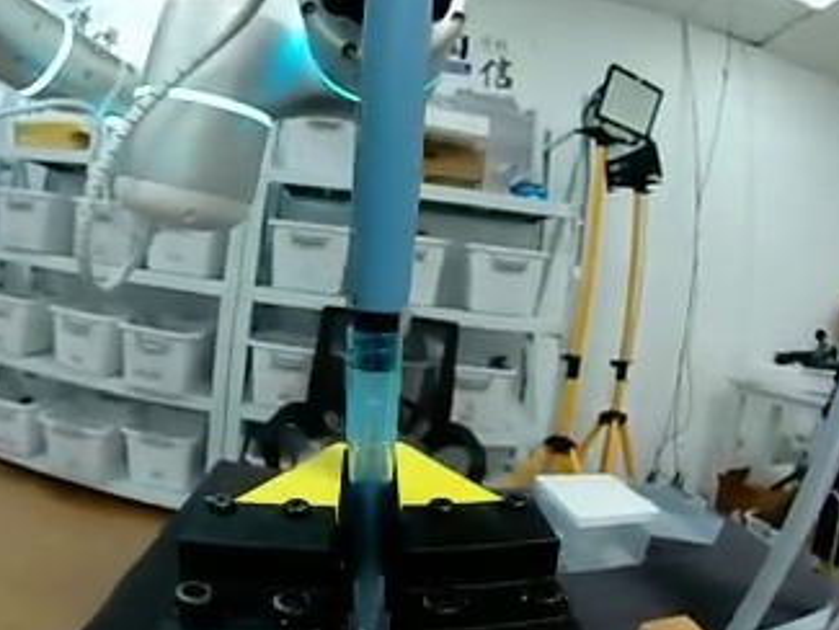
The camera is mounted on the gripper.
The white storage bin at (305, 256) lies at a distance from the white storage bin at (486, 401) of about 795 mm.
